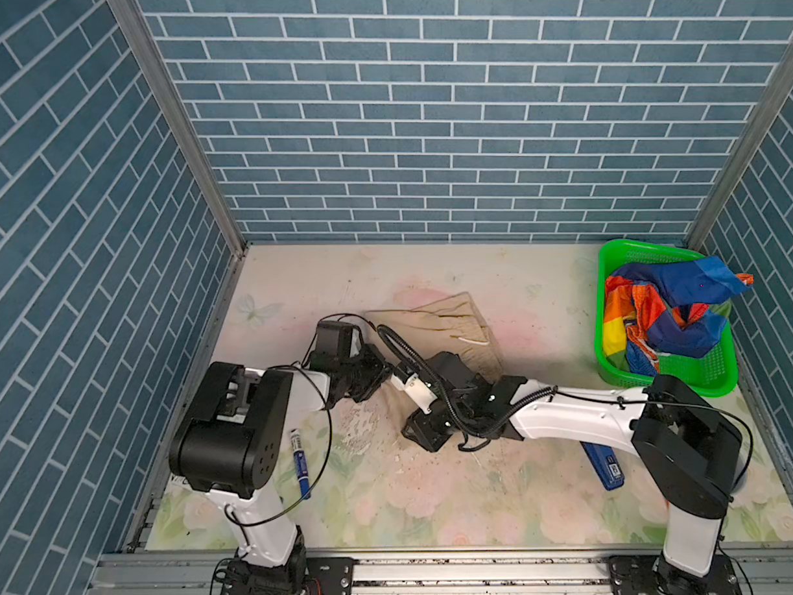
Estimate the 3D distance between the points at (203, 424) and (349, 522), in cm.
41.1
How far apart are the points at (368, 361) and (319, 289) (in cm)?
32.4
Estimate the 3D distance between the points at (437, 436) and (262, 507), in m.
0.291
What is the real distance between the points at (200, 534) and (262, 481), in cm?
42.1
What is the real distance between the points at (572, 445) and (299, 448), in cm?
51.1
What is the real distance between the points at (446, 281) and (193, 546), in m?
0.716
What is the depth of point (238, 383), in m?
0.558
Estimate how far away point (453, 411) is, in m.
0.674
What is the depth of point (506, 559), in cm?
78.7
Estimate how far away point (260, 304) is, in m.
1.116
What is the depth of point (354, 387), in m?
0.860
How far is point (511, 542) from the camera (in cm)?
79.4
